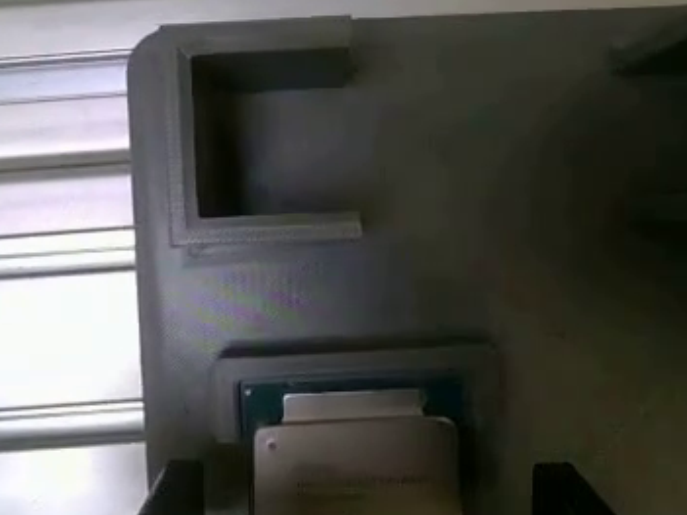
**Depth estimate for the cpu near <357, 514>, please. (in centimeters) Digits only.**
15.5

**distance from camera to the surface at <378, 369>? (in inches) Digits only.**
6.2

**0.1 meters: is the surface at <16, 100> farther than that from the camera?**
Yes.

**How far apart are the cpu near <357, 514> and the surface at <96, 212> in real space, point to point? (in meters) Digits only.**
0.086

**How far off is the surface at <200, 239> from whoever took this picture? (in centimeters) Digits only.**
12.8

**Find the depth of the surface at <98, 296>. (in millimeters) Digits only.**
172

